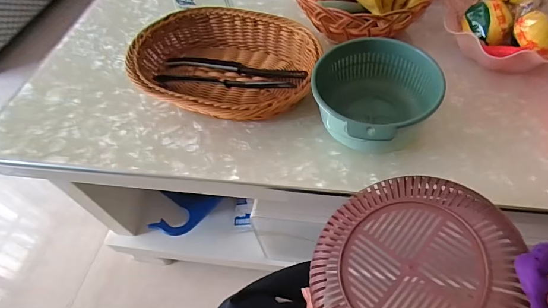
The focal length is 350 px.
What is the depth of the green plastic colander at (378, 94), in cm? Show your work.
Opposite edges: (311, 89), (446, 89)
Real size ~ 17.8 cm
Apparent size = 446 - 311 = 135 px
Depth = focal length * real size / apparent size = 350 * 17.8 / 135 = 46.1 cm
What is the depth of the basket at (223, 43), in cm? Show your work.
Opposite edges: (127, 50), (310, 87)
Real size ~ 27.8 cm
Apparent size = sqrt((310 - 127)**2 + (87 - 50)**2) = 187 px
Depth = focal length * real size / apparent size = 350 * 27.8 / 187 = 52.0 cm
